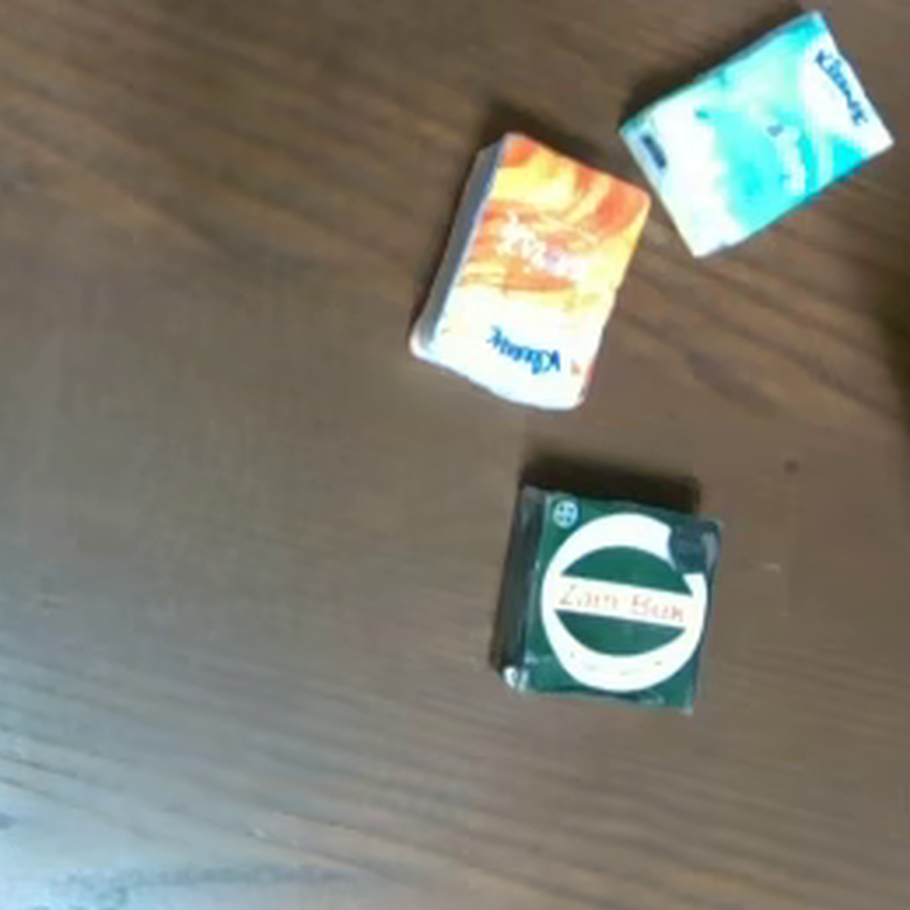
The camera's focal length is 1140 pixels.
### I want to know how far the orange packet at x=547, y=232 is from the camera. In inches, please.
About 13.8 inches.

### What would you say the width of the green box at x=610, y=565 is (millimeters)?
About 63 millimeters.

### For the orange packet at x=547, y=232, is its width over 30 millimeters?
Yes.

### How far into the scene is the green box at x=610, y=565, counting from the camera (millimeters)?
About 357 millimeters.

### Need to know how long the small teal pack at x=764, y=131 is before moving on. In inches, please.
About 3.0 inches.

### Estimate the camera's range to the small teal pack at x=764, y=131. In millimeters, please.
About 368 millimeters.

